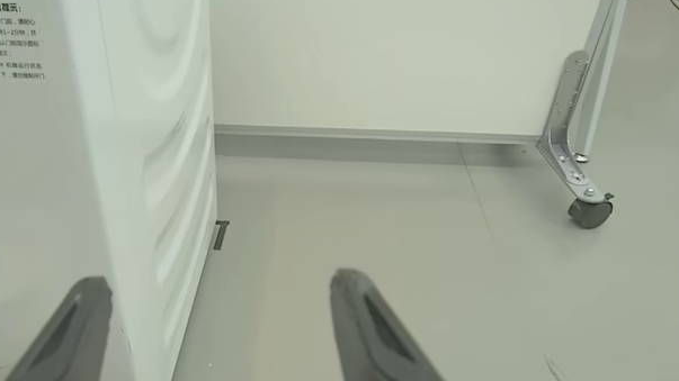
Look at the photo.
depth to the spot at pixel column 503, row 306 (inches): 32.5
estimated depth of the spot at pixel column 662, row 353 (inches): 30.7
Distance (the spot at pixel column 509, row 307, the spot at pixel column 503, row 306) (inches): 0.3
camera range to the spot at pixel column 286, row 201 (inches): 39.5
3D distance between the spot at pixel column 455, row 61 and the spot at pixel column 618, row 262 (inches): 16.0
the spot at pixel column 618, row 262 range from camera (inches): 36.6
the spot at pixel column 455, row 61 observed depth (inches): 40.4
